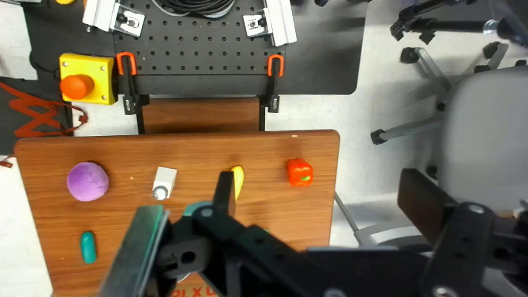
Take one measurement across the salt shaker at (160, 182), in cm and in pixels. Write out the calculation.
Actual span ≈ 3.5 cm
Edge pixels: (153, 181), (174, 186)
Span in the image = sqrt((174 - 153)^2 + (186 - 181)^2) = 22 px
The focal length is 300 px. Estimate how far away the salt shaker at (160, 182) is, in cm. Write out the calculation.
Depth = focal length * actual span / span in the image = 300 * 3.5 / 22 = 47.7 cm
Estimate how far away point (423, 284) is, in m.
0.075
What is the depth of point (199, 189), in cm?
58.9
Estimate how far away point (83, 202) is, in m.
0.566
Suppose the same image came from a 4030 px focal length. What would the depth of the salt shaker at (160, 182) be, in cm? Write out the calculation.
Depth = focal length * actual span / span in the image = 4030 * 3.5 / 22 = 641.1 cm
